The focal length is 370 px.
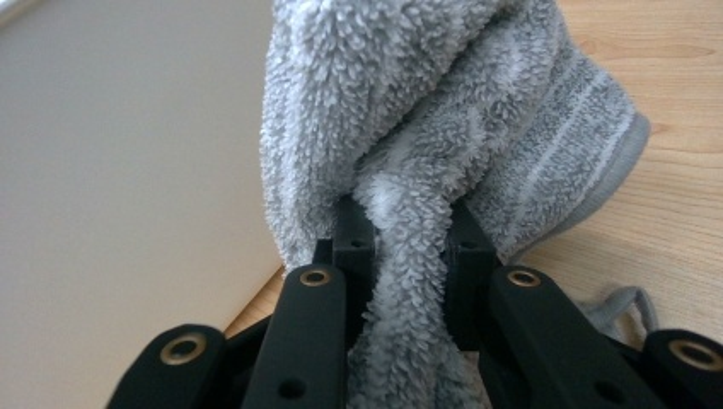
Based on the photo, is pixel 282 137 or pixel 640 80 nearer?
pixel 282 137

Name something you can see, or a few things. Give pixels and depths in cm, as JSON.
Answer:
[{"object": "towel", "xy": [427, 145], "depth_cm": 8.6}]

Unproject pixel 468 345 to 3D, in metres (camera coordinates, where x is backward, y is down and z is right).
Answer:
(-0.082, 0.031, 0.024)

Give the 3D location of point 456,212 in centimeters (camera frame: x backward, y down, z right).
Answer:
(-9.0, 0.2, 2.3)

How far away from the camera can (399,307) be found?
0.251ft

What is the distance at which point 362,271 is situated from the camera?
0.256ft

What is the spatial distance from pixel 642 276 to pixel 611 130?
0.085 metres

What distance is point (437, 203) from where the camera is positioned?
0.279 feet

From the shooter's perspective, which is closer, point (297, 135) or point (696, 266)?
point (297, 135)

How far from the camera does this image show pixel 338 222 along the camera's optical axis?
0.085m

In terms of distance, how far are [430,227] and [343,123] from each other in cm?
2.9

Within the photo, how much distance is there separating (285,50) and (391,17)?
2.3cm

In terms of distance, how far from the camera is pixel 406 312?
7.6 cm

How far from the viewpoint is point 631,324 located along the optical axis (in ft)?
0.445

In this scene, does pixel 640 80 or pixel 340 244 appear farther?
pixel 640 80

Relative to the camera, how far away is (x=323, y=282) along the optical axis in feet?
0.239

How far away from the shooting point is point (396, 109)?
81 mm

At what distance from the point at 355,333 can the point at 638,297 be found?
12.3 cm
